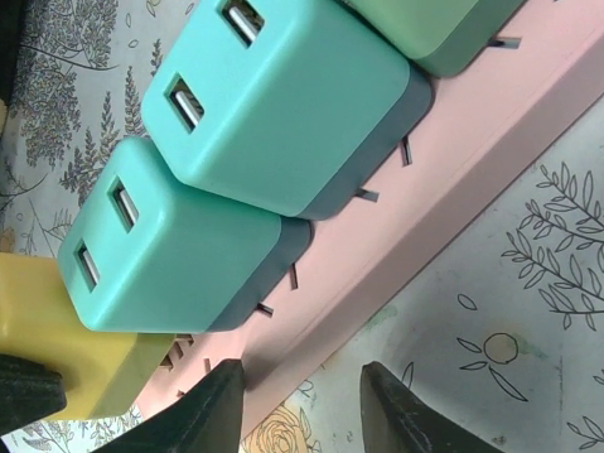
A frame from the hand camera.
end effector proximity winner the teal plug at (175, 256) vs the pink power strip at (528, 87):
teal plug
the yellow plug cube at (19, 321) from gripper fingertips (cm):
7.1
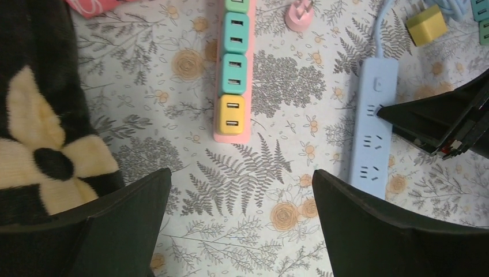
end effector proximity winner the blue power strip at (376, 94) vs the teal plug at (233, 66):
teal plug
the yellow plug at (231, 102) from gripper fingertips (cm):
11.9
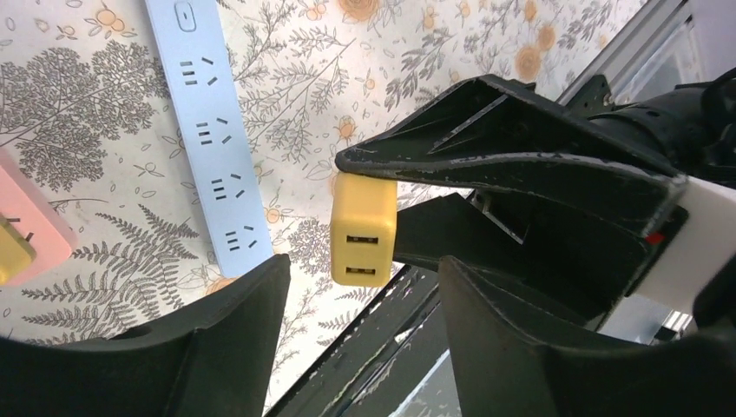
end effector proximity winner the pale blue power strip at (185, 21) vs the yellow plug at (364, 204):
yellow plug
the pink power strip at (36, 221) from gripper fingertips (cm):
22.9
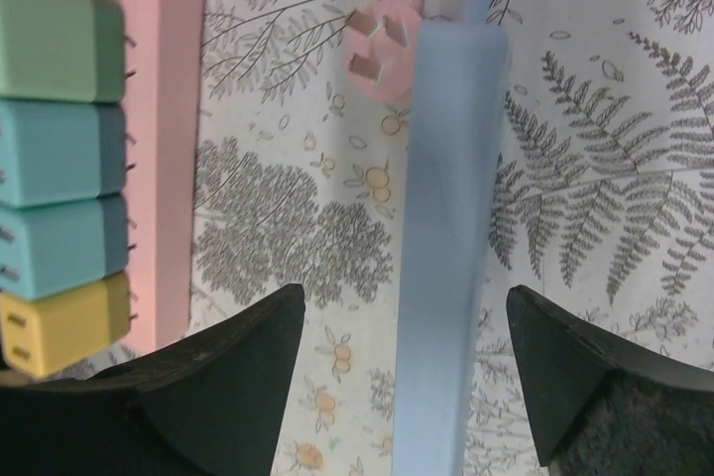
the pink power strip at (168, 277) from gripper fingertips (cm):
14.9
